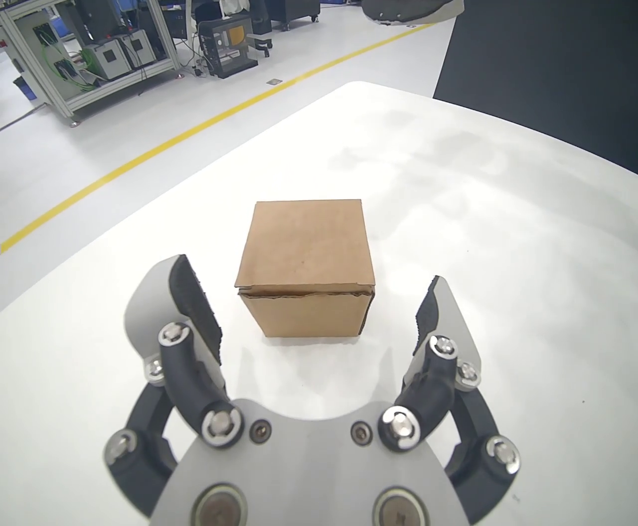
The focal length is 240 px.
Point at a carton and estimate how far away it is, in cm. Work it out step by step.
Pixel: (307, 266)
Endpoints: (238, 270), (372, 267)
Size in the image = √((372 − 238)² + (270 − 267)²) = 134 px
Actual size ≈ 7.9 cm
Depth = focal length × actual size / size in the image = 240 × 7.9 / 134 = 14.1 cm
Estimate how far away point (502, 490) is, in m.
0.055
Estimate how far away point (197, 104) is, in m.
2.013
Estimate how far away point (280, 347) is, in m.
0.204
